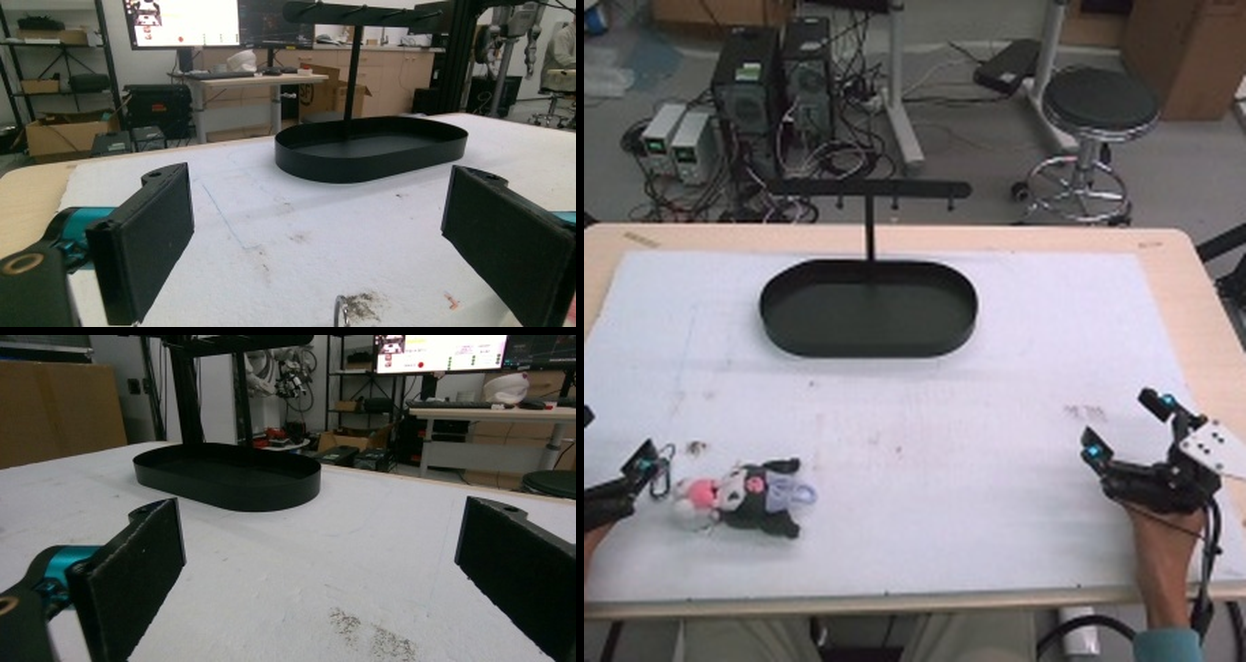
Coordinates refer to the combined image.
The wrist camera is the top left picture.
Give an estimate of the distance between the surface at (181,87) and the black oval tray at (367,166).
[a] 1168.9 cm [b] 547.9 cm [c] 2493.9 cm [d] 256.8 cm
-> d
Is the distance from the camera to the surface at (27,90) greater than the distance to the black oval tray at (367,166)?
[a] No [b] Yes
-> b
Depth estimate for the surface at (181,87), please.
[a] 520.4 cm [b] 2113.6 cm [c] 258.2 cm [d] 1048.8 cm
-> c
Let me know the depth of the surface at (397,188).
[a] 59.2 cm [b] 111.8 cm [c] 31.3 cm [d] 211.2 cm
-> c
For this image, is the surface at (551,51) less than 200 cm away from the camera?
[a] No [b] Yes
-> a
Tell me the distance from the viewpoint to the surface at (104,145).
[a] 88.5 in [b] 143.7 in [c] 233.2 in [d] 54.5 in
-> d
